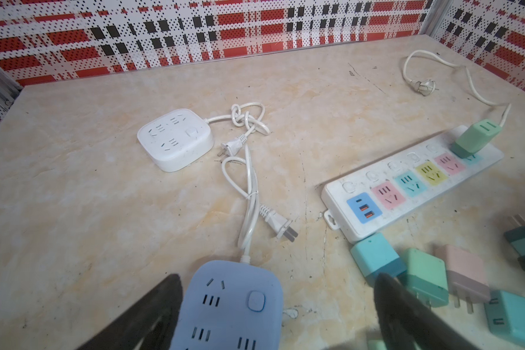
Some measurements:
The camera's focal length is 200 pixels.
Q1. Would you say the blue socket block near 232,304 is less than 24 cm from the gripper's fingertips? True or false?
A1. true

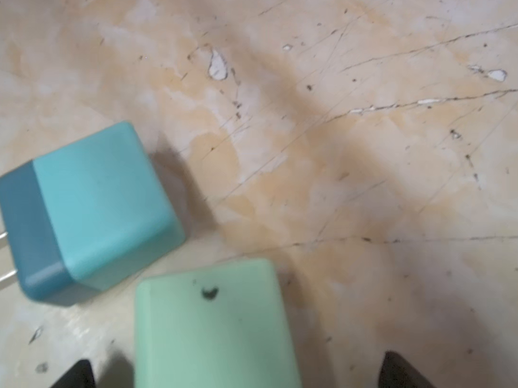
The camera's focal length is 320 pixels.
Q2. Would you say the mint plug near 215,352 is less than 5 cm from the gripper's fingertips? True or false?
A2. true

